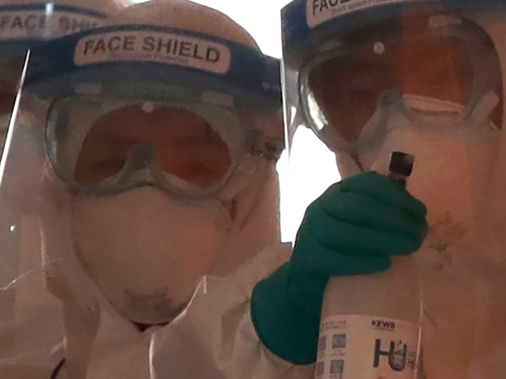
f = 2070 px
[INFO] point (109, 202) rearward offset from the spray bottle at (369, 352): 0.43 m.
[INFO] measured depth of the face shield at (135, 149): 1.87 m.
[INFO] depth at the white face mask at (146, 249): 1.85 m.
